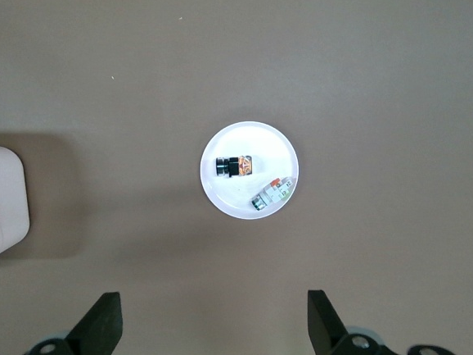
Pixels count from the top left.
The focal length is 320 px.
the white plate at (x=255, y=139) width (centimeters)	18.4
